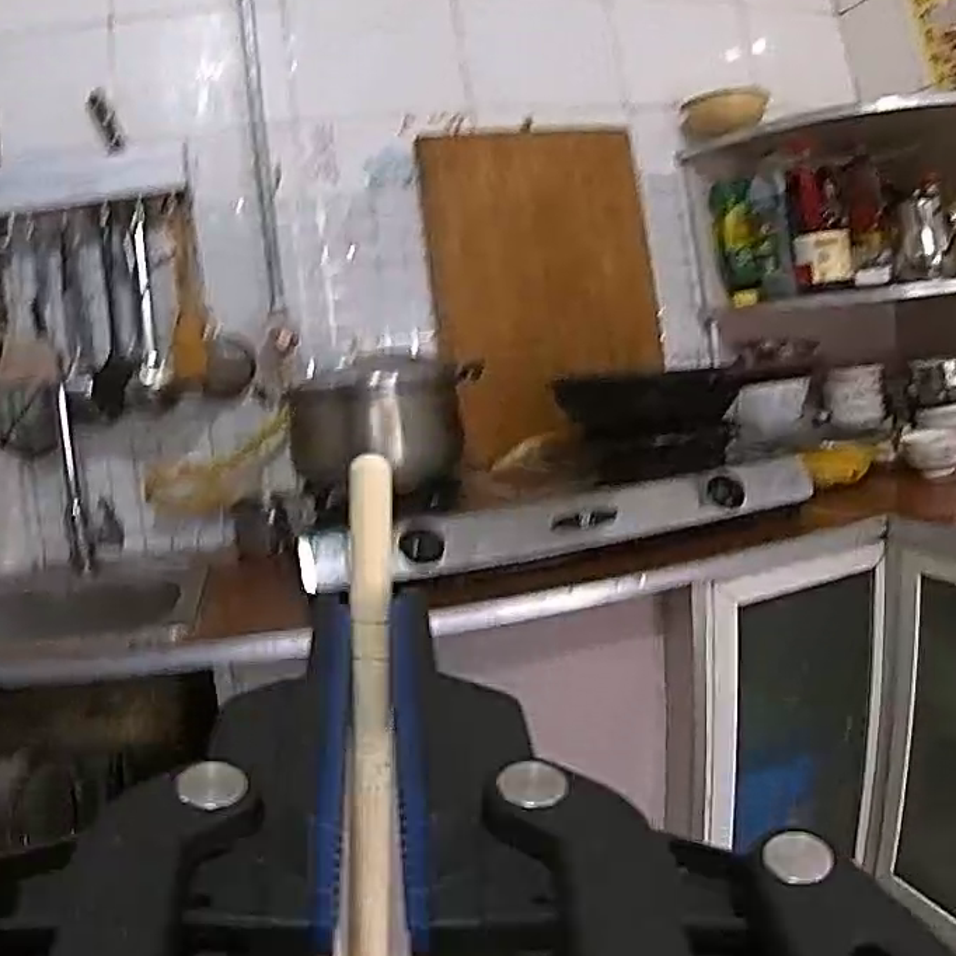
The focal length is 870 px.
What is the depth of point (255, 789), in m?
0.08
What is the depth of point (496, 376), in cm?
152.1
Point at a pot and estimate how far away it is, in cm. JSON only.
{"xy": [388, 404], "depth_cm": 112.1}
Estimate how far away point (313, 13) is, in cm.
150.7
